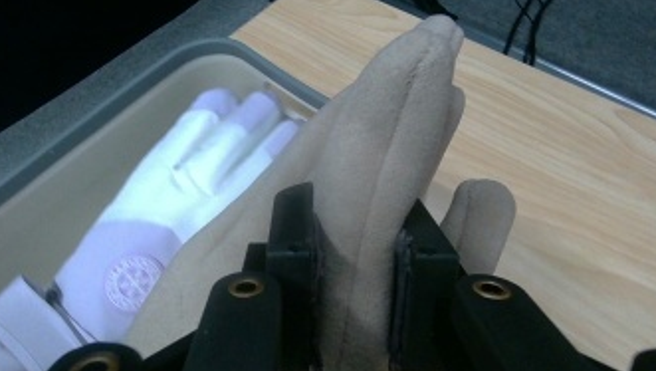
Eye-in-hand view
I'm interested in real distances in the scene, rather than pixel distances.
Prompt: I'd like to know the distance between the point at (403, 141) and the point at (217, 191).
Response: 16.1 centimeters

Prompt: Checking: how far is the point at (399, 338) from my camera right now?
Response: 8.2 centimeters

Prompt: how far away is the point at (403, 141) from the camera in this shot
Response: 9.2 centimeters

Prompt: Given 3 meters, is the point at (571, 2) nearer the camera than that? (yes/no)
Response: yes

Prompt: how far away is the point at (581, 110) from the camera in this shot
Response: 33.7 centimeters

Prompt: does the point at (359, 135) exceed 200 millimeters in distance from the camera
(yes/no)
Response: no

